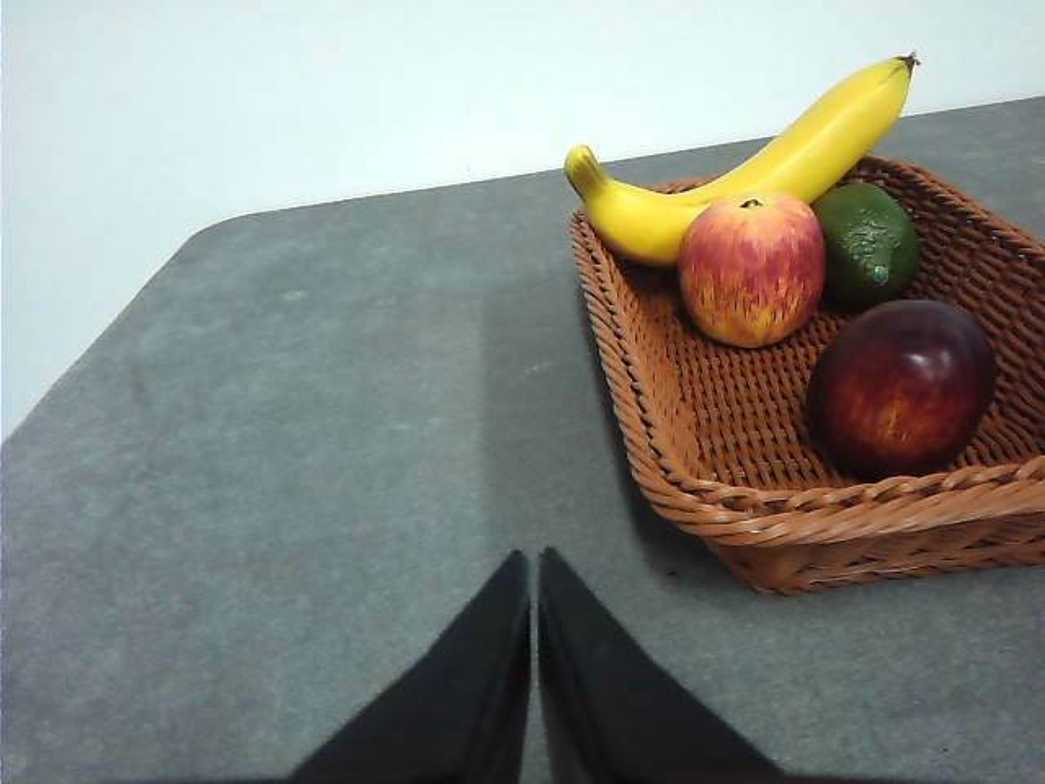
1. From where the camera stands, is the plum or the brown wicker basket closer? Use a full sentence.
Measured from the camera, the closer of the plum and the brown wicker basket is the brown wicker basket.
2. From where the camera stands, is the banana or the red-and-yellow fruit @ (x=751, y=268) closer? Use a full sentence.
Measured from the camera, the closer of the banana and the red-and-yellow fruit @ (x=751, y=268) is the red-and-yellow fruit.
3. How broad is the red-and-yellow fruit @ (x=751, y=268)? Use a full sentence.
The red-and-yellow fruit @ (x=751, y=268) has a width of 6.7cm.
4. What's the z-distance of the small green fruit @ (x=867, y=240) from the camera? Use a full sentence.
The estimated depth of the small green fruit @ (x=867, y=240) from the camera is 36.3cm.
